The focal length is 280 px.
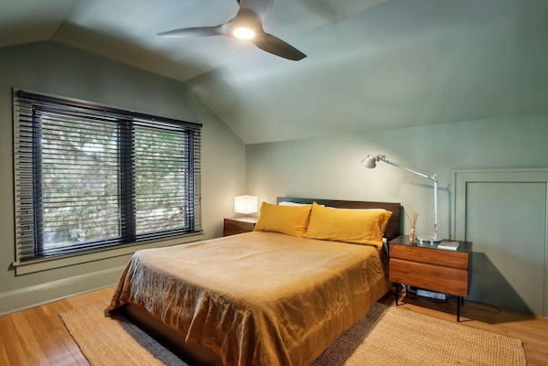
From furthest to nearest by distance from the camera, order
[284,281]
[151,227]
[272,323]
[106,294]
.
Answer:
[151,227] → [106,294] → [284,281] → [272,323]

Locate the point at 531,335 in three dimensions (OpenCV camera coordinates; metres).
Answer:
(1.97, 1.17, 2.12)

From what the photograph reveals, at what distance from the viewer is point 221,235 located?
4378 mm

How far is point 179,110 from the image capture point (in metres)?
3.79

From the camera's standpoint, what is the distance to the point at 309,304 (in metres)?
1.68

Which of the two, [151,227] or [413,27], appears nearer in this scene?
[413,27]

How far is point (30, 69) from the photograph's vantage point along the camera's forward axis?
263 cm

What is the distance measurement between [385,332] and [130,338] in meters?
1.97

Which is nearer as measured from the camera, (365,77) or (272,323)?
(272,323)

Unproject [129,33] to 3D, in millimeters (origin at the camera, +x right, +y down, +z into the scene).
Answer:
(-1270, -1316, 2476)

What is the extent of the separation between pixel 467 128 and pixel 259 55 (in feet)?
7.15

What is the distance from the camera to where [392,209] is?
3.12 m

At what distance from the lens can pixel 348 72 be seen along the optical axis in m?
2.72

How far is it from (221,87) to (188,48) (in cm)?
88

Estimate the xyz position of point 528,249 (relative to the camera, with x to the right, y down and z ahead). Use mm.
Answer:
(2254, 588, 2454)

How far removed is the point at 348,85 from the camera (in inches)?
113

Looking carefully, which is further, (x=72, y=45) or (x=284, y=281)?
(x=72, y=45)

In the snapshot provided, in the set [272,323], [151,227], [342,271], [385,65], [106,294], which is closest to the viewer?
[272,323]

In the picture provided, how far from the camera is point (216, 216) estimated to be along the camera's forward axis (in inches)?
169

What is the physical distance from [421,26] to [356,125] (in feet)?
4.57

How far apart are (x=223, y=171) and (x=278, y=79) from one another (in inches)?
70.7

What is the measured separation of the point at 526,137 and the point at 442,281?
1488 millimetres

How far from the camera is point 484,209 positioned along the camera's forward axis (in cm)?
266
